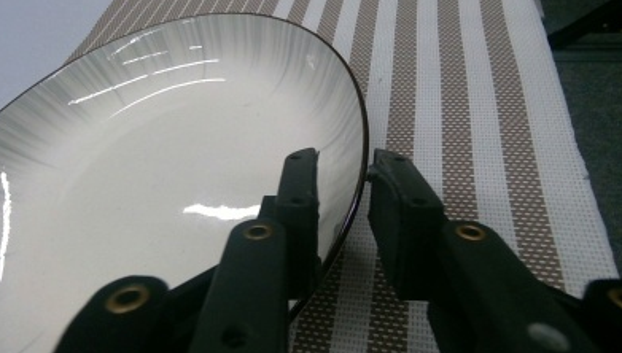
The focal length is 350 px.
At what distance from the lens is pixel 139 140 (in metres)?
0.177

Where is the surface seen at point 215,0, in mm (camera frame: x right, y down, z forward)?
(-69, -127, 248)

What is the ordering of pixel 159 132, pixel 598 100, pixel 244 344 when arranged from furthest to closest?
1. pixel 598 100
2. pixel 159 132
3. pixel 244 344

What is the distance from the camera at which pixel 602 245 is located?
10.6 cm

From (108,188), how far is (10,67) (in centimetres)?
17.6

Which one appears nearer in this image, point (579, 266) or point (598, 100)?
point (579, 266)

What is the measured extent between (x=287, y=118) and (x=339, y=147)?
4.1cm

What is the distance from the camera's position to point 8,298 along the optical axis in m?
0.135

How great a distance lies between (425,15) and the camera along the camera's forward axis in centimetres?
18.8

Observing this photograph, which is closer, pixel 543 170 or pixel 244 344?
pixel 244 344

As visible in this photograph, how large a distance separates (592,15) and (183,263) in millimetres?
1357

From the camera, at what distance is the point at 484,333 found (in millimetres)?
48

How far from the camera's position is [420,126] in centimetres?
14.5

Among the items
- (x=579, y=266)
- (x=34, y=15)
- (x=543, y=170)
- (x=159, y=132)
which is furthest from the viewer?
(x=34, y=15)

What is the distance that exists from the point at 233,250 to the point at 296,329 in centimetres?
5.9

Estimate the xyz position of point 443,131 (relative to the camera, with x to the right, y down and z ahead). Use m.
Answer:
(0.055, -0.019, 0.142)

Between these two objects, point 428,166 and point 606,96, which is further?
point 606,96

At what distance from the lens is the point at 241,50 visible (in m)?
0.169

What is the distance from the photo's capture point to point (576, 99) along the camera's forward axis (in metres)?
0.995

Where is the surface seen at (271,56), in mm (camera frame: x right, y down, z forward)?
(-19, -57, 162)

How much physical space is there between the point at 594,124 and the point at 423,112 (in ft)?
3.551

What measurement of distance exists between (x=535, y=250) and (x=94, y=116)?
0.674 feet

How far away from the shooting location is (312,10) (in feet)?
0.701
